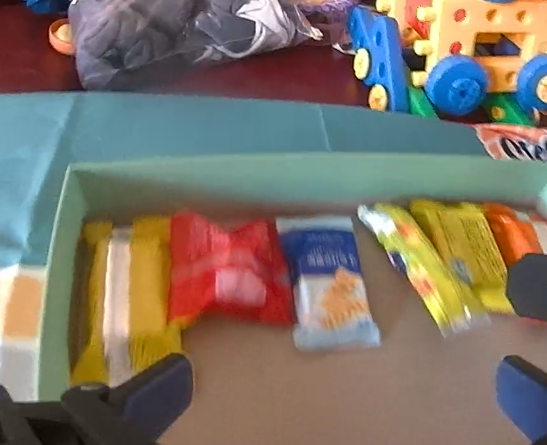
1. I want to know how far pixel column 465, row 170 is from the camera.
1: 335 mm
2: 657 mm
1
2. Judging by depth only, is pixel column 86, row 218 nearer to the viewer than pixel column 316, row 401?
1: Yes
2: No
2
3. Which is at a greater distance from the camera, pixel column 355, row 179 or pixel column 484, row 114?
1: pixel column 484, row 114
2: pixel column 355, row 179
1
